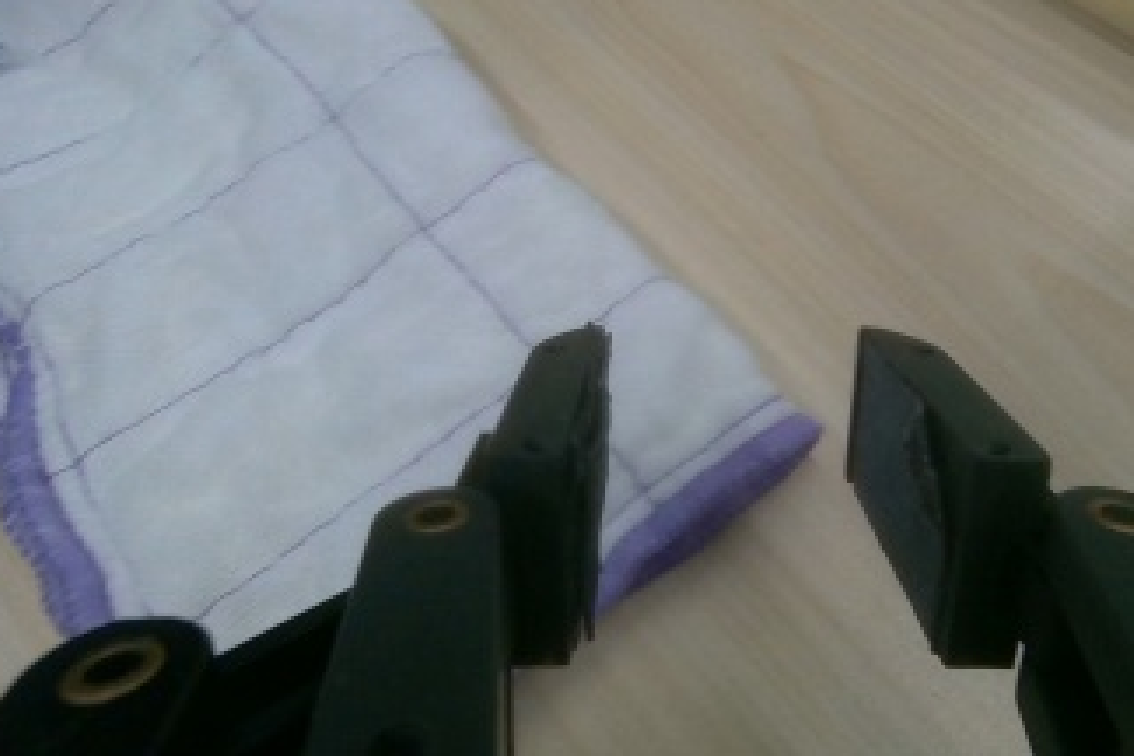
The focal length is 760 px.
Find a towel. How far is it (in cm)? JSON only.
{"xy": [260, 250], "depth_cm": 18.7}
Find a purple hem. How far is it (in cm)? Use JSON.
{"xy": [663, 540], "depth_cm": 14.5}
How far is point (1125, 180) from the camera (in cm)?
18.6
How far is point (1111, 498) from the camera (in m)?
0.07
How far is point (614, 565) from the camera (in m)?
0.14
